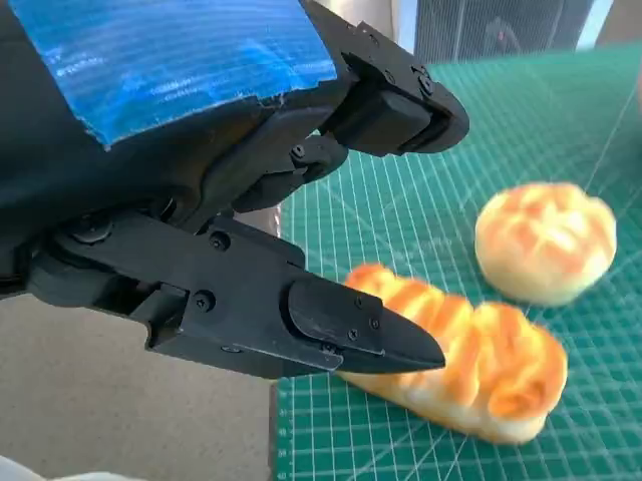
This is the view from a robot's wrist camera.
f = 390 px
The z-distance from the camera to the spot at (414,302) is 18.9 centimetres.
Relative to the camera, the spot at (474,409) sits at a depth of 17.0 centimetres.
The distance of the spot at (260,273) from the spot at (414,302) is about 12.4 centimetres.
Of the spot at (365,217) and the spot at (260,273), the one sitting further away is the spot at (365,217).
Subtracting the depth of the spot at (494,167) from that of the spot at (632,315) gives -9.3 centimetres.
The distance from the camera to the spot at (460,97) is 38.3 centimetres.
